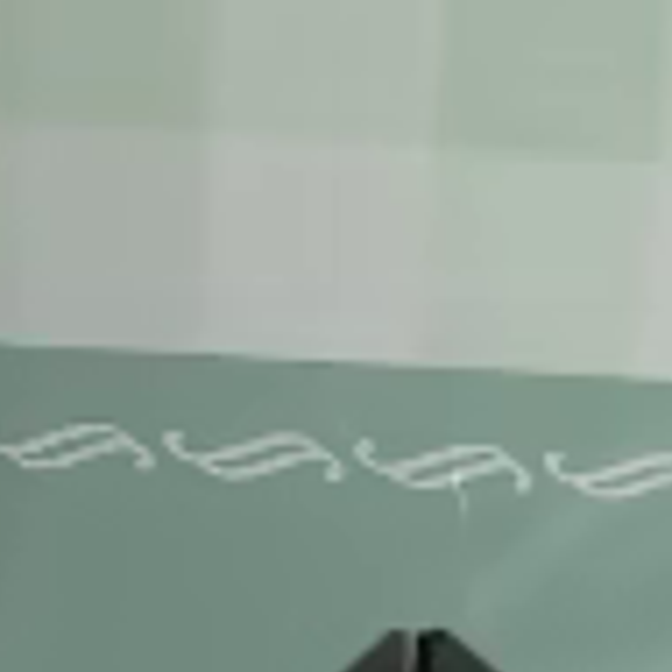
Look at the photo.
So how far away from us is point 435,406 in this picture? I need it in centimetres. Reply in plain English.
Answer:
Point 435,406 has a depth from the camera of 31.6 centimetres.
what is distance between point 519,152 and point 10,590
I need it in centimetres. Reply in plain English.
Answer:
Taking depth into account, point 519,152 and point 10,590 are 13.3 centimetres apart.
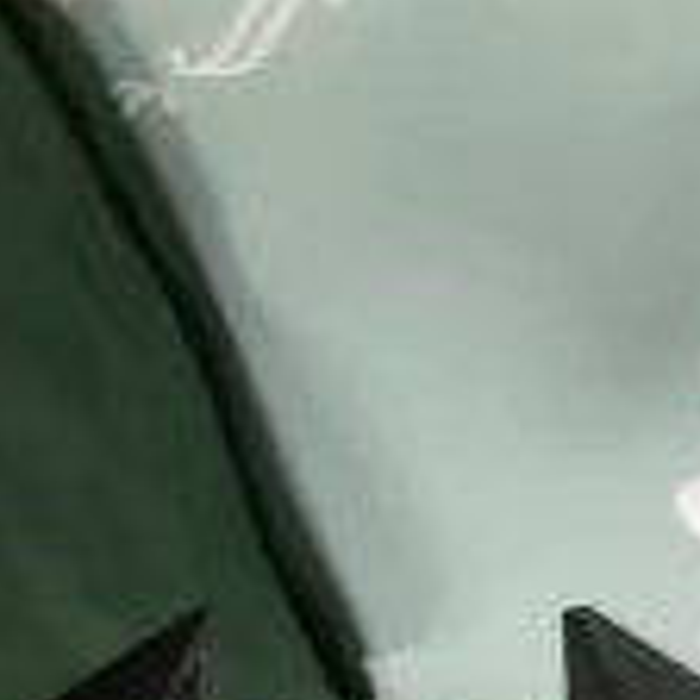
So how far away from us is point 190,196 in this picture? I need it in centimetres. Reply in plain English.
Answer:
Point 190,196 has a depth from the camera of 24.0 centimetres.
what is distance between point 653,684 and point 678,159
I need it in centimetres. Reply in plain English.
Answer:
Taking depth into account, point 653,684 and point 678,159 are 7.1 centimetres apart.
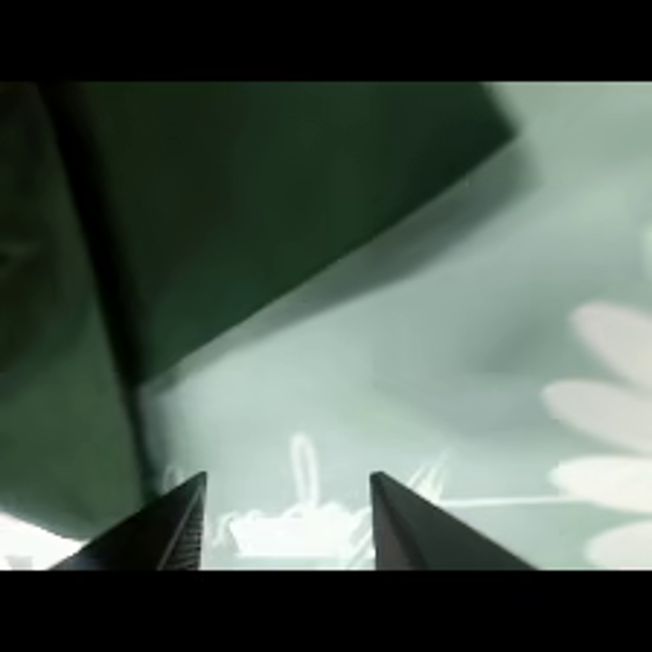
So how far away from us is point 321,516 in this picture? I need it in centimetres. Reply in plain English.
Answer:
Point 321,516 has a depth from the camera of 22.9 centimetres.
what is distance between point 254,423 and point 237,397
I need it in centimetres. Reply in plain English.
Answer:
Taking depth into account, point 254,423 and point 237,397 are 1.1 centimetres apart.
